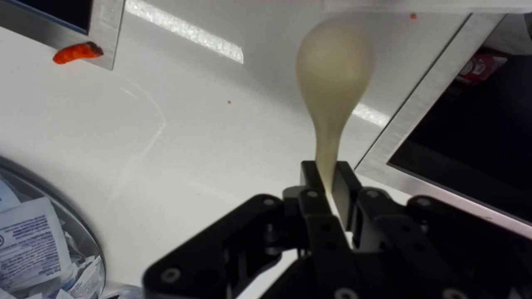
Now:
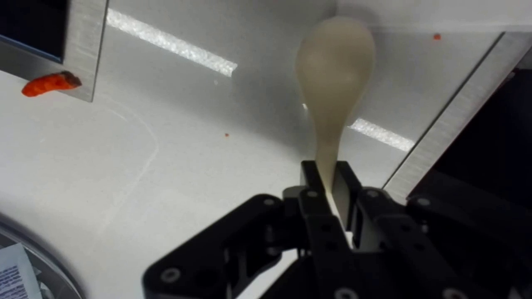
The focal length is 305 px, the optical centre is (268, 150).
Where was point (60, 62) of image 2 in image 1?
[86, 33]
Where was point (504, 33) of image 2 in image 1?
[472, 14]
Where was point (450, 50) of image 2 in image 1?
[425, 28]
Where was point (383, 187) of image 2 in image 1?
[366, 152]
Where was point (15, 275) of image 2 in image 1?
[44, 222]
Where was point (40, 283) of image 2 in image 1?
[64, 232]
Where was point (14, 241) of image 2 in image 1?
[41, 194]
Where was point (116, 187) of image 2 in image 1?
[131, 148]
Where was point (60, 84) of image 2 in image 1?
[86, 52]
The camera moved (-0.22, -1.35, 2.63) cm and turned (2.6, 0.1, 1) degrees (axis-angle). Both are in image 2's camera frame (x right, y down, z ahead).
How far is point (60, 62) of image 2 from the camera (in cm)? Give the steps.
Same point in image 1: (86, 33)
Lens distortion: small
Corrected for the turn = (86, 33) rotated by (-2.6, -0.1, -1) degrees = (86, 52)
Shift in x = 86 − 60 = 26 px
Pixels from centre = 86 − 268 = -182 px
Depth = (focal length × move right − pixels from centre × move ahead) ÷ shift = (305 × (-0.22) − (-182) × 2.63) ÷ 26 = (-67.1 − (-478.66)) ÷ 26 = 411.56 ÷ 26 = 15.8 cm
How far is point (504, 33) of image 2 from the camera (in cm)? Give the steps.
Same point in image 1: (472, 14)
Lens distortion: small
Corrected for the turn = (472, 14) rotated by (-2.6, -0.1, -1) degrees = (465, 27)
Shift in x = 465 − 504 = -39 px
Pixels from centre = 465 − 268 = 197 px
Depth = (focal length × move right − pixels from centre × move ahead) ÷ shift = (305 × (-0.22) − 197 × 2.63) ÷ (-39) = (-67.1 − 518.11) ÷ (-39) = -585.21 ÷ (-39) = 15.0 cm
